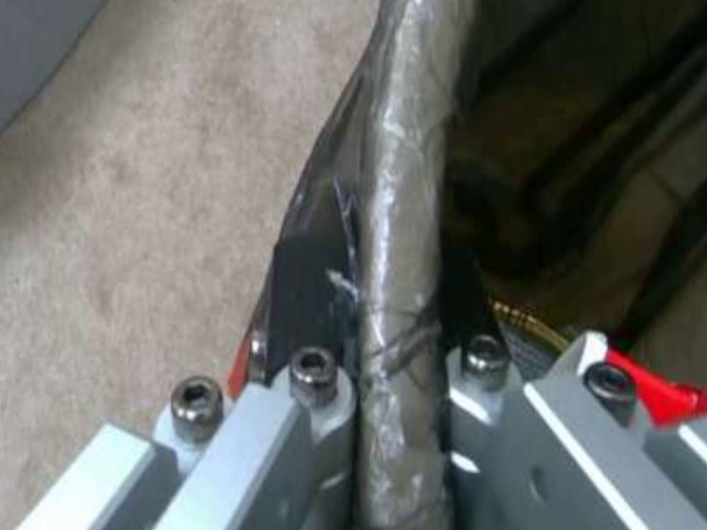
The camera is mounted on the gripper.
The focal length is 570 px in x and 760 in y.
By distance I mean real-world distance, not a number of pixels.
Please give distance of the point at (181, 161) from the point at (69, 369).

19 cm

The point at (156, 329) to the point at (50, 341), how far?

11 cm

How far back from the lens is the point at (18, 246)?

56 cm

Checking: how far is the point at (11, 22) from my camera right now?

55 cm

